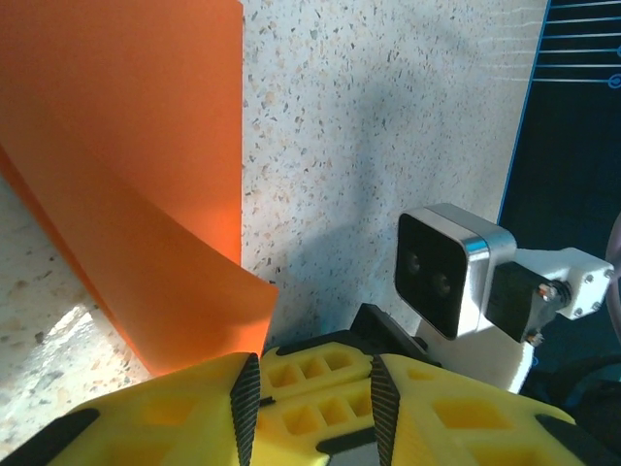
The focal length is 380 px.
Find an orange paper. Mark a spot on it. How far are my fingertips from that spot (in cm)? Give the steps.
Where the fingertips would meet: pixel (315, 371), depth ≈ 9.3 cm
Orange paper: pixel (121, 89), depth ≈ 8.7 cm
Ahead = object depth − fingertip depth = 8.7 − 9.3 = -0.6 cm
Right of the fingertips ≈ -4.5 cm
Down from the fingertips ≈ -6.7 cm
Distance = √(ahead² + right² + down²) = √((-0.6)² + (-4.5)² + (-6.7)²) = 8.1 cm
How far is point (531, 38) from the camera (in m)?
0.43
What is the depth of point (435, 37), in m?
0.23
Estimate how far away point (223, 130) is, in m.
0.12
